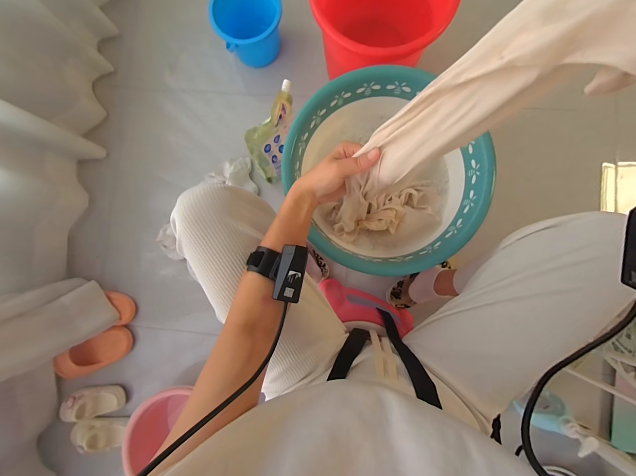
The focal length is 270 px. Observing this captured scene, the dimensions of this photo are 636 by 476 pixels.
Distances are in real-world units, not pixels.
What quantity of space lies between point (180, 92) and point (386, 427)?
1195mm

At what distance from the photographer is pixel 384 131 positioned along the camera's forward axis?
0.32 meters

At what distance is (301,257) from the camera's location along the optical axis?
33.3 centimetres

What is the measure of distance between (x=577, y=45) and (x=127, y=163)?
1.12 m

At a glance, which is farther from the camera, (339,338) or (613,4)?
(339,338)

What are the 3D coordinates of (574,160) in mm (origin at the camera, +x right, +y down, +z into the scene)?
(713, -217, 762)

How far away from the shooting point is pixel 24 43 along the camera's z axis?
2.298ft

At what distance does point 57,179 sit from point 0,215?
16.4 cm

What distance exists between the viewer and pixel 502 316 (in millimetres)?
421

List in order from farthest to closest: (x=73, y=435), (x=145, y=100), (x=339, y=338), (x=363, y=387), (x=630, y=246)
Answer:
(x=145, y=100) > (x=73, y=435) > (x=339, y=338) > (x=363, y=387) > (x=630, y=246)

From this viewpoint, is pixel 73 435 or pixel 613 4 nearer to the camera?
pixel 613 4

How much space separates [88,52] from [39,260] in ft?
2.15

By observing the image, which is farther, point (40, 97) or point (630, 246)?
point (40, 97)

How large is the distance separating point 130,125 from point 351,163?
937 mm

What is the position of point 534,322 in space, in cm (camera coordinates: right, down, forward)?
(30.7, 12.0, 38.8)

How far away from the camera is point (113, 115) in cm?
89.5

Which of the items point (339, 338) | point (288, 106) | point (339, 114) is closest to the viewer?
point (339, 338)

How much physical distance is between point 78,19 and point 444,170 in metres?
1.14

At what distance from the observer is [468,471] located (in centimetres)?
21.0

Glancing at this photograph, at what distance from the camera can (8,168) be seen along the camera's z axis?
0.64 m

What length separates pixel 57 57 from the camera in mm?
782

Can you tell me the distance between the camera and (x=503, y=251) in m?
0.46

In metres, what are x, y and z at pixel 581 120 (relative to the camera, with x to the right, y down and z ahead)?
(0.698, -0.313, 0.727)
